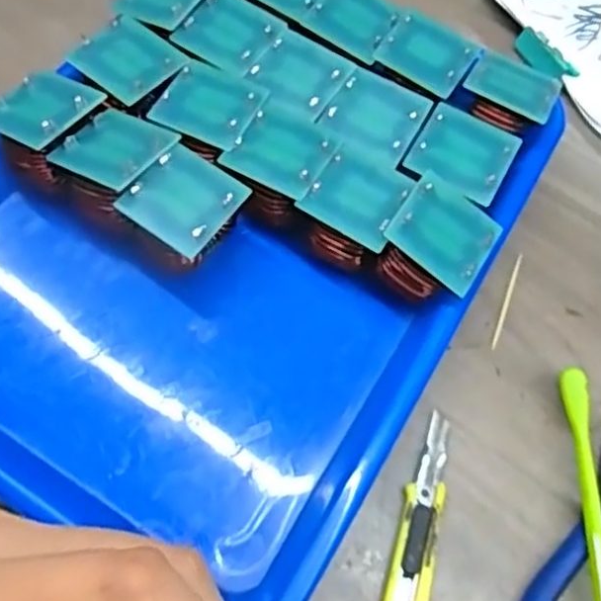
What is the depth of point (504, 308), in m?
0.381
